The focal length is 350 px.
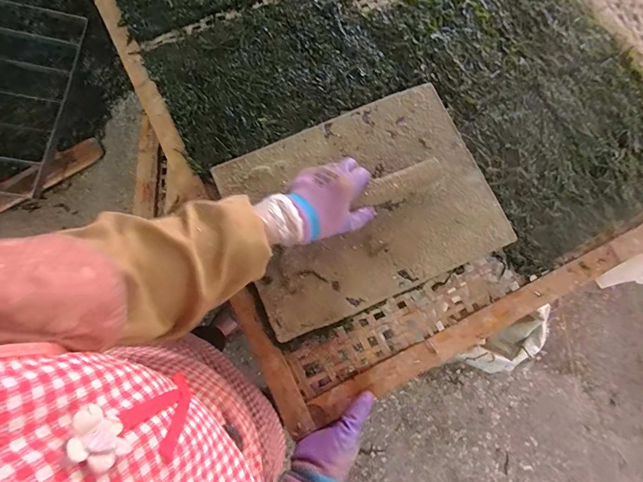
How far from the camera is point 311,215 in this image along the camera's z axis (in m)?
0.436

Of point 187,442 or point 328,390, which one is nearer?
point 187,442

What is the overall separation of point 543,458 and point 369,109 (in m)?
1.444

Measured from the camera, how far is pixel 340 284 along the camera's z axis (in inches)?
18.98

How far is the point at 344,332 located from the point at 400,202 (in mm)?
204

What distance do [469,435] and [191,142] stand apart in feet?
4.470

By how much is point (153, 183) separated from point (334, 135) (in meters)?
0.318

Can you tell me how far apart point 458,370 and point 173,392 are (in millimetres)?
1255

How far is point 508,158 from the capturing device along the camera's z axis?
0.553 m

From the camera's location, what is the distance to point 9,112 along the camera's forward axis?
60.8cm

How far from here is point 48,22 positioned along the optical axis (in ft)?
2.107

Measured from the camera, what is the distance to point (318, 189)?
44.0 cm

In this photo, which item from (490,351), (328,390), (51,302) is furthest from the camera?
(490,351)

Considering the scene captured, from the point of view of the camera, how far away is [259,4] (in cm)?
59.7

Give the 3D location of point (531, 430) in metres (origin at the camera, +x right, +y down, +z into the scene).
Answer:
(0.784, 0.706, 1.297)

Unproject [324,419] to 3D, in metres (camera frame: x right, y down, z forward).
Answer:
(0.004, 0.239, 0.467)

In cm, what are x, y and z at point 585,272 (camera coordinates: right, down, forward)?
(38.5, 4.6, 50.7)

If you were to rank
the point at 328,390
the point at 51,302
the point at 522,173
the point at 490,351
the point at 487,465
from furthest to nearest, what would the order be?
the point at 487,465 → the point at 490,351 → the point at 522,173 → the point at 328,390 → the point at 51,302

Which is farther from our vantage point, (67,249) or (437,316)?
(437,316)

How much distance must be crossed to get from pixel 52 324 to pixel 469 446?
143.7 cm

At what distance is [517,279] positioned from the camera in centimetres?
51.8

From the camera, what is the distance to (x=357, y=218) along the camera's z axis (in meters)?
0.462
